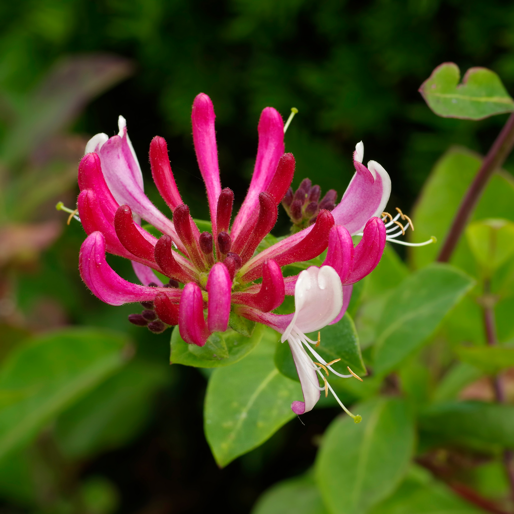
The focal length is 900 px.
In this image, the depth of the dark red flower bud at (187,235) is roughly 181 mm.
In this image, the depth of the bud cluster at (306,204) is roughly 194 mm.
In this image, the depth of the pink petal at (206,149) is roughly 194 mm.
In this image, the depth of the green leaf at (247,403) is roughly 203 mm.
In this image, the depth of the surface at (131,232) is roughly 172 mm.
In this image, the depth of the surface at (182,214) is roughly 178 mm.
